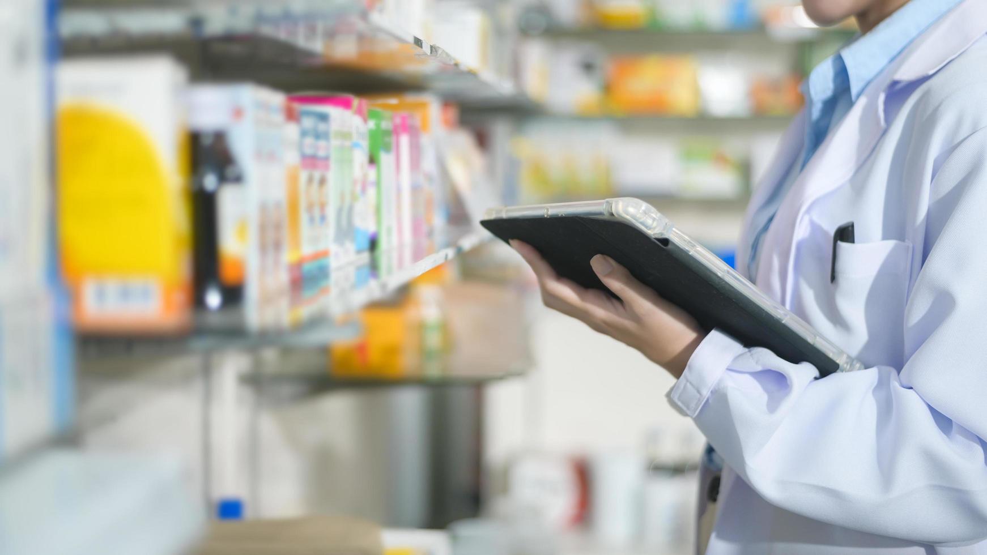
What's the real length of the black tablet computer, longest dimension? I'd say 24.5 centimetres.
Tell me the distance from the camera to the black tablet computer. Looks like 86.9 centimetres.
